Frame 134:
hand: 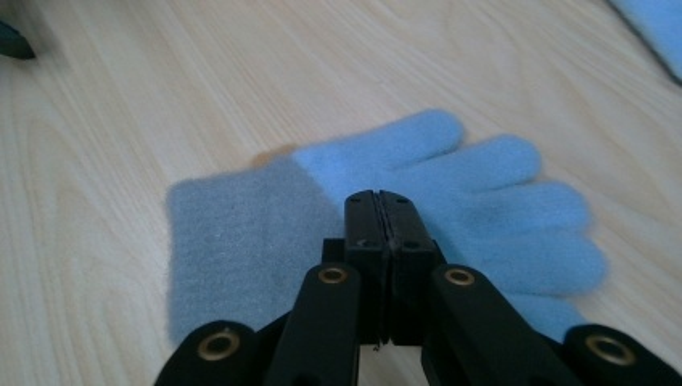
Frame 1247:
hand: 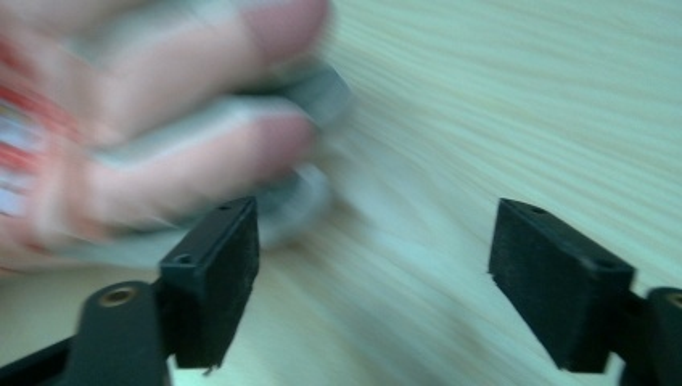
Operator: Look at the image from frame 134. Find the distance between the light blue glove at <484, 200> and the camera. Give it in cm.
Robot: 9.9 cm
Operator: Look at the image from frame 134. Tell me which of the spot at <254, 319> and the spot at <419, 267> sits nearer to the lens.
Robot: the spot at <419, 267>
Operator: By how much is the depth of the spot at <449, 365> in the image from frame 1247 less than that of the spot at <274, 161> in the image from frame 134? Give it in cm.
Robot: 2.3 cm
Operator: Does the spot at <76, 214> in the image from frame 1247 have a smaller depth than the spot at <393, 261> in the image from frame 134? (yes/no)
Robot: no
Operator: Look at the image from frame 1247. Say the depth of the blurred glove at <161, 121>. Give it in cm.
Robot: 10.7 cm
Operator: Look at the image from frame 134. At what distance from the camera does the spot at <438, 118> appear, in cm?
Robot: 13.6 cm
